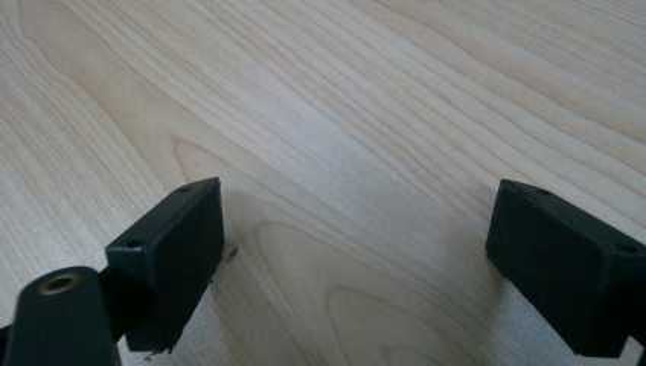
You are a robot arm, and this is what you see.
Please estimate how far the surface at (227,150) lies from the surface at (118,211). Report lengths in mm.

41 millimeters

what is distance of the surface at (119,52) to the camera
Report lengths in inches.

5.7 inches

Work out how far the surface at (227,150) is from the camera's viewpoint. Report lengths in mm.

120 millimeters

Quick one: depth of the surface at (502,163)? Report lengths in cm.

11.7 centimeters

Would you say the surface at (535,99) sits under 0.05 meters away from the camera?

Nope

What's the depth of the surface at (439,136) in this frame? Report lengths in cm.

12.2 centimeters

